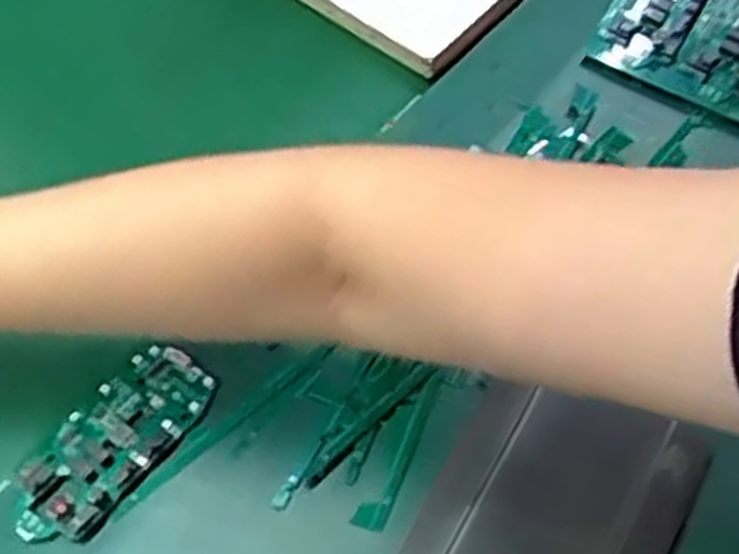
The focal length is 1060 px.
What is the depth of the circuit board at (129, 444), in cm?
46.8
